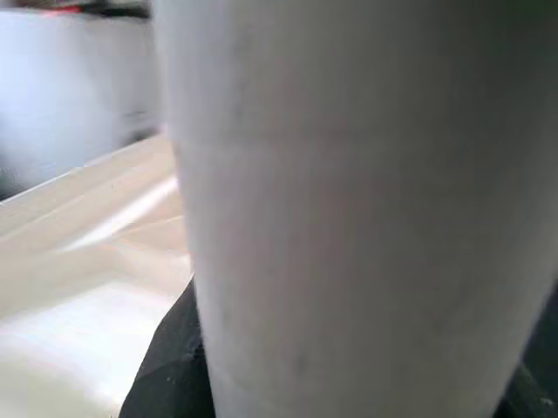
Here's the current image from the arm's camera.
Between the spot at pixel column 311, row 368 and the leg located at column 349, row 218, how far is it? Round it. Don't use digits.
three centimetres

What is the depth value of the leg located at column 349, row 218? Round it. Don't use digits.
five centimetres

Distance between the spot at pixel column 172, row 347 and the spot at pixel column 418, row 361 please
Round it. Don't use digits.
four centimetres

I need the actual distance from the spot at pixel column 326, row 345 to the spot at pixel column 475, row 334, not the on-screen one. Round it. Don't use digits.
three centimetres

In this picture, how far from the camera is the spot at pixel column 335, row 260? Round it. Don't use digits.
six centimetres

